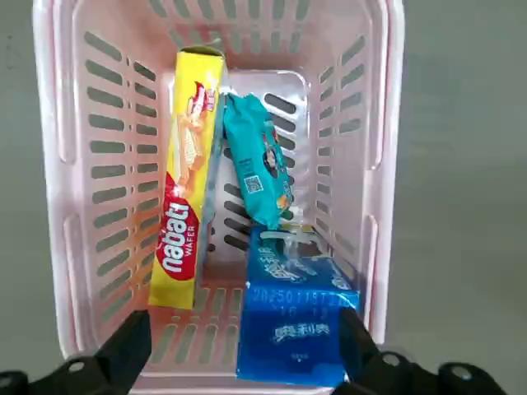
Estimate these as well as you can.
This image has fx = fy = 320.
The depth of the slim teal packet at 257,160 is 0.281 m.
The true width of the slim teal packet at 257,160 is 0.049 m.
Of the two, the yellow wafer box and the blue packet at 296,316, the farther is the yellow wafer box.
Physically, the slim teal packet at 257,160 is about 0.123 m in length.
